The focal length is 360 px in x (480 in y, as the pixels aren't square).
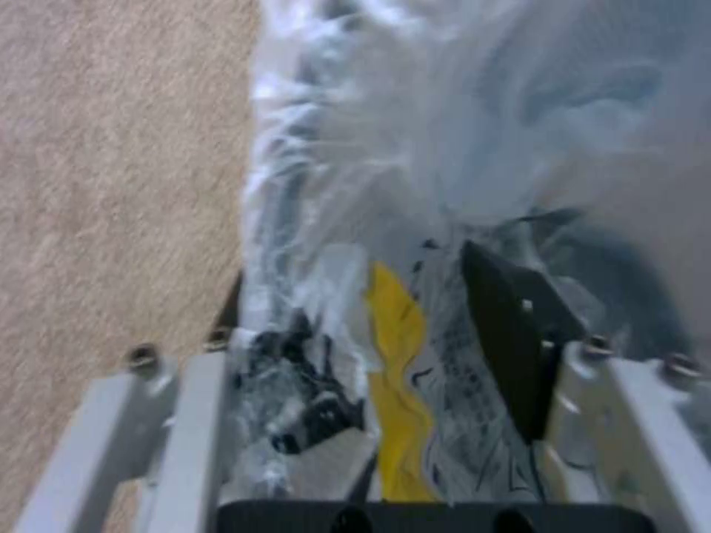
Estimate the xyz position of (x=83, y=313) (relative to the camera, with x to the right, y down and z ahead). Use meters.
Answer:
(-0.248, 0.030, 0.322)

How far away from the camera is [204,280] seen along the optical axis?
327mm

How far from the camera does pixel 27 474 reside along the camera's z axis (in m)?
0.292

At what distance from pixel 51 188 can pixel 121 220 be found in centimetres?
7.5

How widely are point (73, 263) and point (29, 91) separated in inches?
5.94

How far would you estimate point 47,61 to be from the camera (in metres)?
0.366

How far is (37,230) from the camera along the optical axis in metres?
0.335

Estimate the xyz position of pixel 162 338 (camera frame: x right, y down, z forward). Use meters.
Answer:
(-0.173, 0.047, 0.319)

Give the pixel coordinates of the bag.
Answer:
(445,147)

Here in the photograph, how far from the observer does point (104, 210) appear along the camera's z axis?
0.338 m

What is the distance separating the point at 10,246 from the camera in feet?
1.090

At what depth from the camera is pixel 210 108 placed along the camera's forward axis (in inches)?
13.80

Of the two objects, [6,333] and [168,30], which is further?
[168,30]

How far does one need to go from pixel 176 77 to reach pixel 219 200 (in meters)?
0.109

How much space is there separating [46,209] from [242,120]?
0.197m

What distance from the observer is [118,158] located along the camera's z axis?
345mm

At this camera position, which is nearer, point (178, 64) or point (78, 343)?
point (78, 343)
